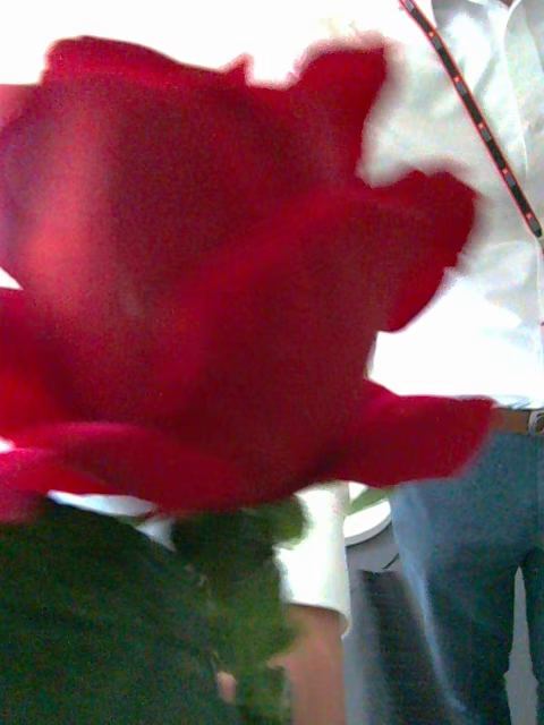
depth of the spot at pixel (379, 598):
4.8 ft
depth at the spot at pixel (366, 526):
5.8 ft
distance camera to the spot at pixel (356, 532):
5.7 ft
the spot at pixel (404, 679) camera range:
3.9 ft
